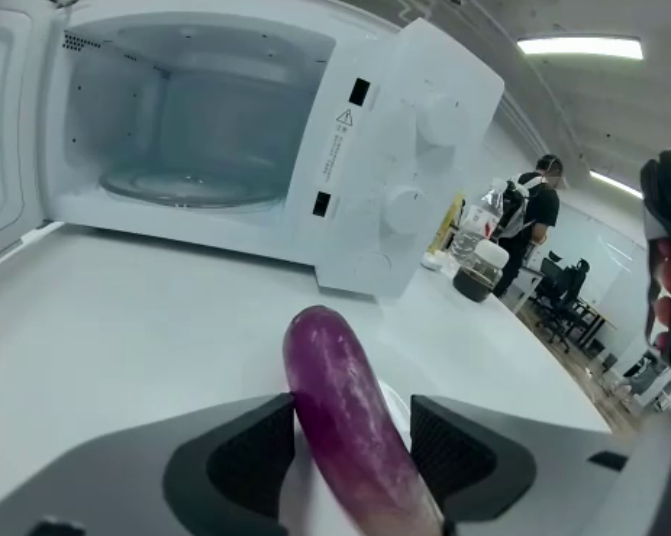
* **closest to lens, the eggplant seen at x=351, y=426 or the spot at pixel x=312, y=323:** the eggplant seen at x=351, y=426
* **real distance the eggplant seen at x=351, y=426 to the spot at pixel x=174, y=346:** 12.3 cm
* **lens-to-spot at pixel x=367, y=261 distance:** 21.0 cm
